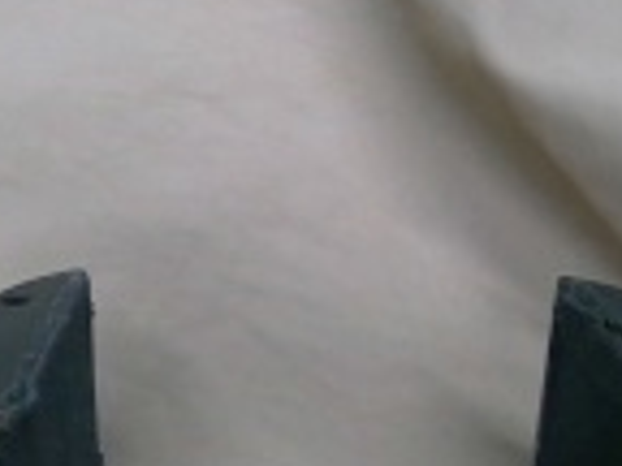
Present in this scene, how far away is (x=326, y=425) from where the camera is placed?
14.8 centimetres

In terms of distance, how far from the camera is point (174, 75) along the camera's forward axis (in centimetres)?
17.6

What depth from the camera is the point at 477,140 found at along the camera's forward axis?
0.17 m

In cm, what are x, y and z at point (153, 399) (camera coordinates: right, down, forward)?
(-2.5, 2.6, 14.6)

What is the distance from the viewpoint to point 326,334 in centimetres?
15.4

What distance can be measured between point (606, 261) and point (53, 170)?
9.6 cm

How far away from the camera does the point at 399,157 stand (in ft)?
0.56

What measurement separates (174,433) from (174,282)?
0.087ft

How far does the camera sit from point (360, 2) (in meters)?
0.18

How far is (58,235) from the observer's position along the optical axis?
0.526 feet

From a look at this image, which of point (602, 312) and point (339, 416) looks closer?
point (602, 312)

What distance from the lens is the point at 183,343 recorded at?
0.15 m

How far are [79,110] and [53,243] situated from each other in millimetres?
27

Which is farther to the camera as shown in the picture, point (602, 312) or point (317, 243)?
point (317, 243)

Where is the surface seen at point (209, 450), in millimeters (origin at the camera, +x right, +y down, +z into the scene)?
(-16, 34, 143)

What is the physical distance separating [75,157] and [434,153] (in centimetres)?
6.4

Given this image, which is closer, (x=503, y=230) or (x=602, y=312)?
(x=602, y=312)

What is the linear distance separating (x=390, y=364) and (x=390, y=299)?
0.45 inches

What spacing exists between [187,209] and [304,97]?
0.103 feet

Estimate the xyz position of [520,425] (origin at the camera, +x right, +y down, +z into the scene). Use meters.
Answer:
(0.032, 0.030, 0.145)

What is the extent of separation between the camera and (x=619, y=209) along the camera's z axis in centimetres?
16.1
